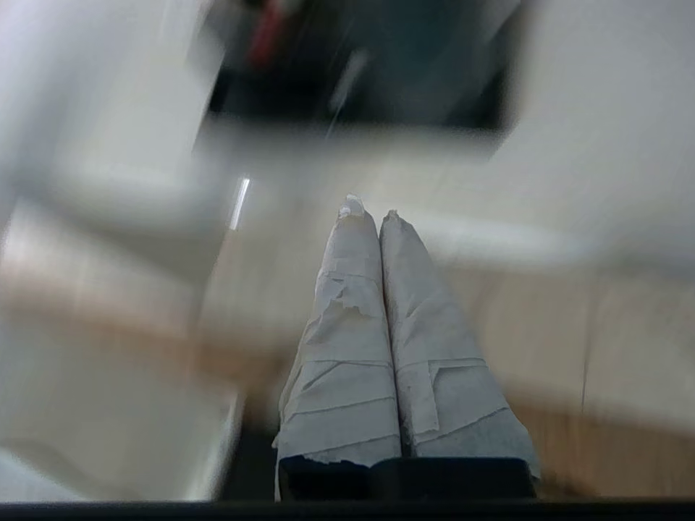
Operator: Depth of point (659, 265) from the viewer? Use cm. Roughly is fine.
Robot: 36 cm.
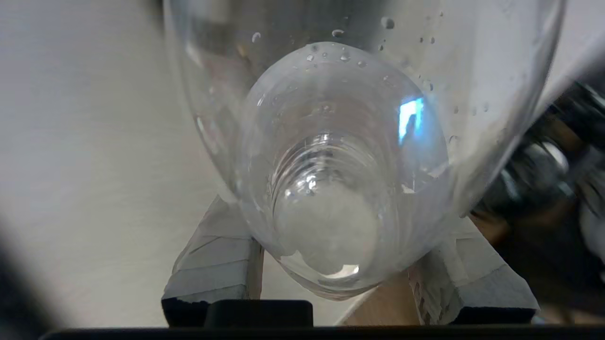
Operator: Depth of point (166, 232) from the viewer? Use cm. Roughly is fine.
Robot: 28 cm.
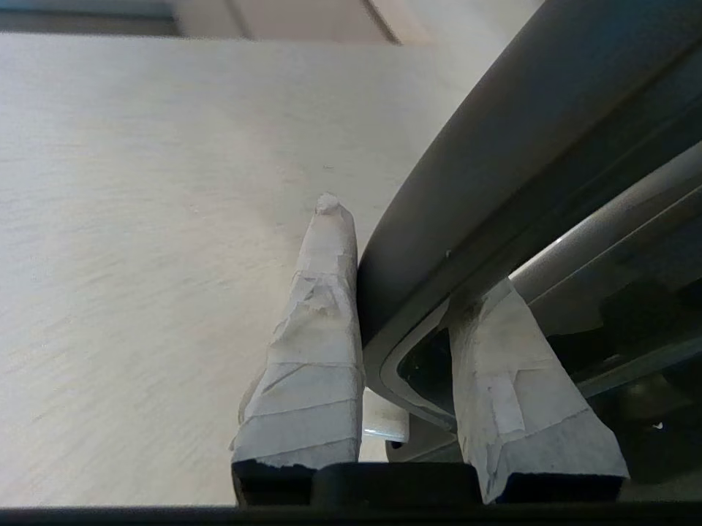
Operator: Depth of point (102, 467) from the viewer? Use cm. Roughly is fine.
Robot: 21 cm.
